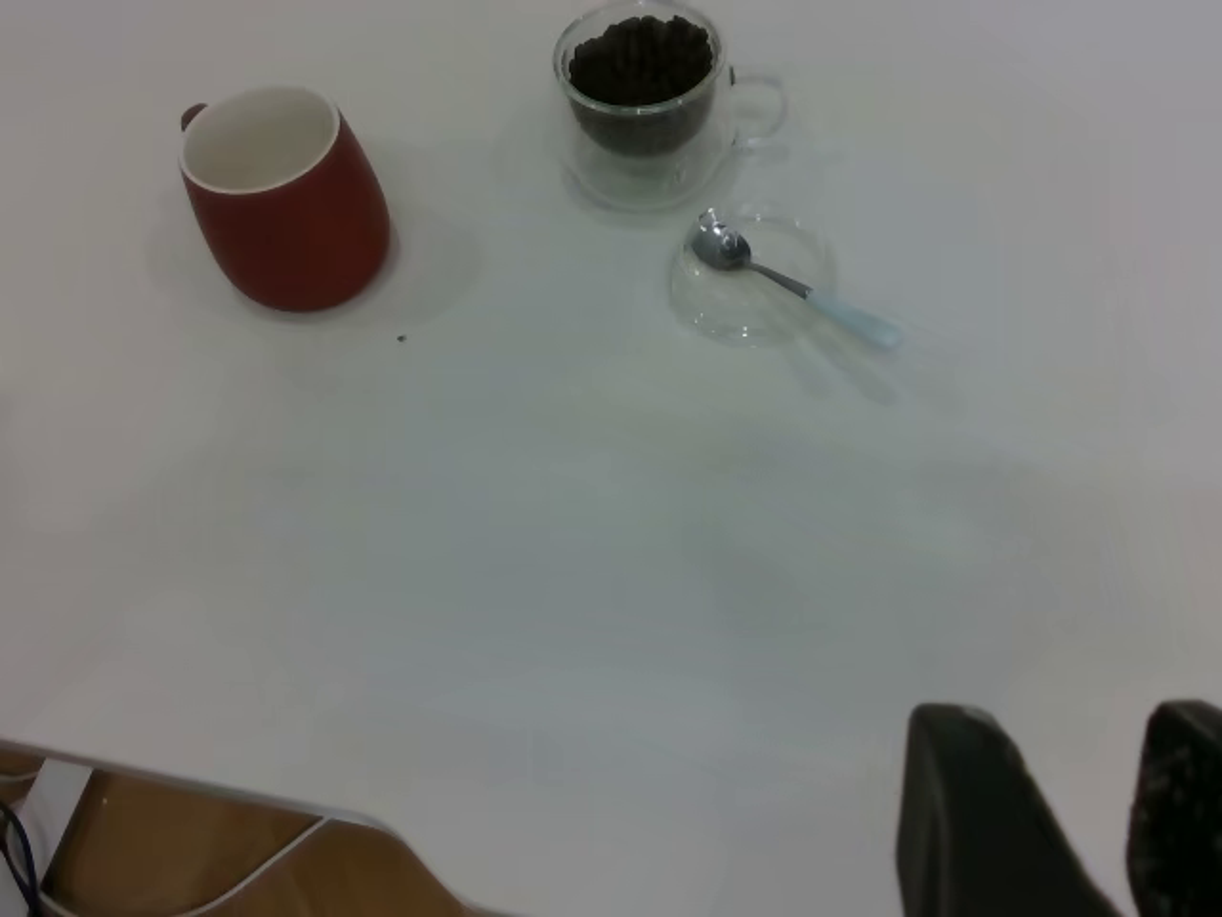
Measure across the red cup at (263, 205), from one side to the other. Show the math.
Real size ≈ 8.6 cm
Edge pixels: (203, 230), (368, 164)
Apparent size = sqrt((368 - 203)^2 + (230 - 164)^2) = 178 px
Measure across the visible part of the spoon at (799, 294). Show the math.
Real size ≈ 11.8 cm
Edge pixels: (695, 228), (885, 348)
Apparent size = sqrt((885 - 695)^2 + (348 - 228)^2) = 225 px
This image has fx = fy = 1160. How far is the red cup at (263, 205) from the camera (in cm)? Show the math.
Distance = focal length * real size / apparent size = 1160 * 8.6 / 178 = 56.0 cm
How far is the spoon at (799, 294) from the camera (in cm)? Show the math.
Distance = focal length * real size / apparent size = 1160 * 11.8 / 225 = 60.8 cm
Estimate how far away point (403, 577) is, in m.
0.520
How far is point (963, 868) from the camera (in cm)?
9.0
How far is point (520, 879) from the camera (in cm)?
44.6
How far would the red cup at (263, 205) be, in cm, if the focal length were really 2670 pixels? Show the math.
Distance = focal length * real size / apparent size = 2670 * 8.6 / 178 = 129.0 cm
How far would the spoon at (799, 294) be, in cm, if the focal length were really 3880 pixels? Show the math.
Distance = focal length * real size / apparent size = 3880 * 11.8 / 225 = 203.5 cm
